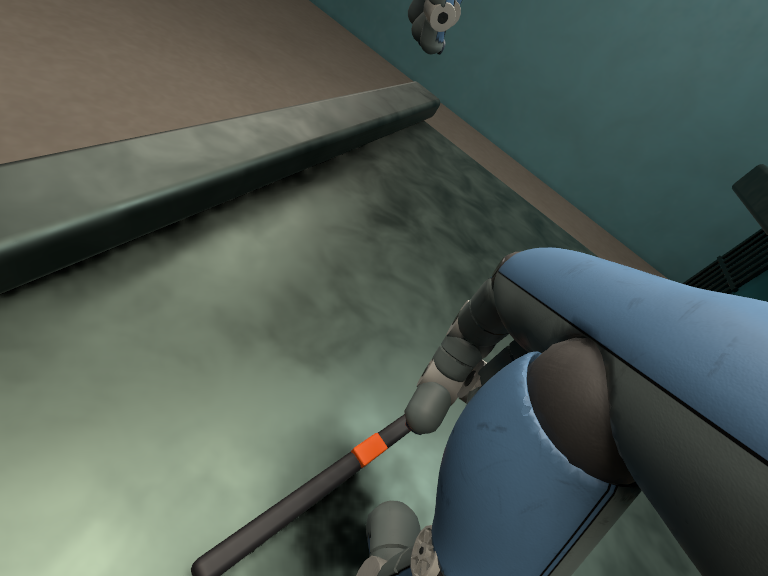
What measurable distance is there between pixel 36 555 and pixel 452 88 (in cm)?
413.6

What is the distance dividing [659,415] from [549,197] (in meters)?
3.865

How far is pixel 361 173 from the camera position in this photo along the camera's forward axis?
0.553m

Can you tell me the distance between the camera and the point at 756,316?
0.269ft

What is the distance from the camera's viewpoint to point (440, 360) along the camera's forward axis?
0.263 m

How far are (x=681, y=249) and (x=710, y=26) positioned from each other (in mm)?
1647

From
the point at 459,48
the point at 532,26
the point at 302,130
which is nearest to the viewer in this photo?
the point at 302,130

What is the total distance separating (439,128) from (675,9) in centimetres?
176.6

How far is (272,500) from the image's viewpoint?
249mm

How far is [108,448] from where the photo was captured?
22.7cm

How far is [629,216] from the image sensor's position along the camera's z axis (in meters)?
3.625

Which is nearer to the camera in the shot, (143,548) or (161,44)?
(143,548)

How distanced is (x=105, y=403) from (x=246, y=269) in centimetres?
14.7

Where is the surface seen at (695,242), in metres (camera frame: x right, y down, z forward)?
(2.599, -0.380, 3.499)

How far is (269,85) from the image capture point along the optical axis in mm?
2469

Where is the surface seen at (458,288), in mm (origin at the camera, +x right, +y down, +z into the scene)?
(87, 1, 488)

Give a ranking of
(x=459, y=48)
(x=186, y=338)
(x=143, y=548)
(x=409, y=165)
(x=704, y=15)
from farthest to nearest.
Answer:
(x=459, y=48)
(x=704, y=15)
(x=409, y=165)
(x=186, y=338)
(x=143, y=548)

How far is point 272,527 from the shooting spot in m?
0.229

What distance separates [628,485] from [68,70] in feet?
7.539

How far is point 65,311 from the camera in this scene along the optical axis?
0.262 m

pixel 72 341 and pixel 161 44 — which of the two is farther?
pixel 161 44

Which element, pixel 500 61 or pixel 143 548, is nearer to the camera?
pixel 143 548

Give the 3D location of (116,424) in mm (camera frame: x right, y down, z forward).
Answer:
(-151, 77, 236)
